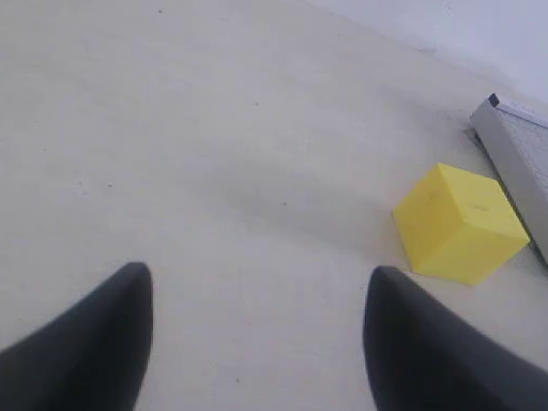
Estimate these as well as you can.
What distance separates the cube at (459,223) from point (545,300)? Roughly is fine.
15 centimeters
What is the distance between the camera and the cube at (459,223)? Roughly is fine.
36 centimeters
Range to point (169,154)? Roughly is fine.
36 centimeters
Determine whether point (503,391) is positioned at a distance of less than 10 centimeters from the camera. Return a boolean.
true
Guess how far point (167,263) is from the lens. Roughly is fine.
30 centimeters
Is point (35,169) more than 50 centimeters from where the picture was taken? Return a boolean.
false
